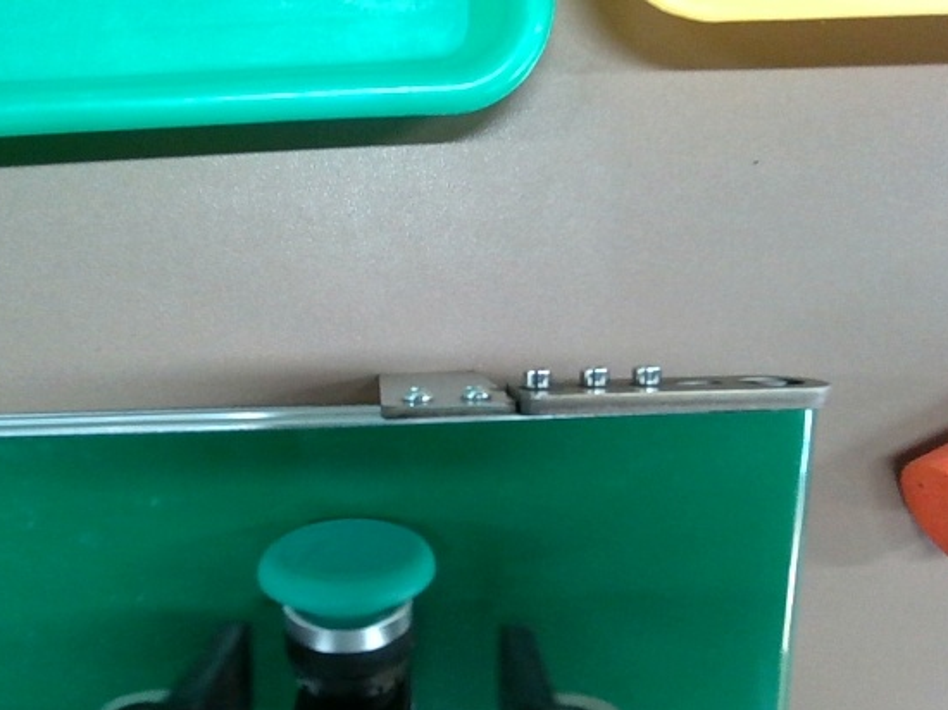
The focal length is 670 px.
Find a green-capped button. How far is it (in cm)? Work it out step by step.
Pixel: (345, 578)
Endpoints: (257, 573), (435, 573)
Size in the image = 435 − 257 = 178 px
Physical size ≈ 3.8 cm
Distance = focal length × physical size / size in the image = 670 × 3.8 / 178 = 14.3 cm
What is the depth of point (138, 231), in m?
0.217
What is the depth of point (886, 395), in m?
0.237
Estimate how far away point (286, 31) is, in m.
0.205
